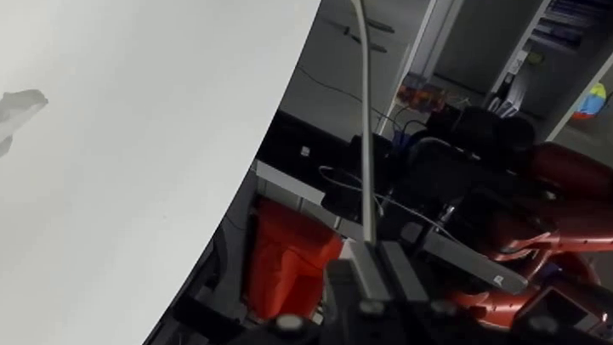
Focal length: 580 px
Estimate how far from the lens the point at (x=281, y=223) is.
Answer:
422.4 cm.
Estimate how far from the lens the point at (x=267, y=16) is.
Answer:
74.5 cm.
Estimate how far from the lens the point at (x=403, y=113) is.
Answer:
283.9 cm.
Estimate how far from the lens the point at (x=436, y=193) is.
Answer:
188.1 cm.
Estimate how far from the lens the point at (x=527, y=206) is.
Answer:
177.4 cm.
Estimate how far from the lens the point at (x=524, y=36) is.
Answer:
253.3 cm.
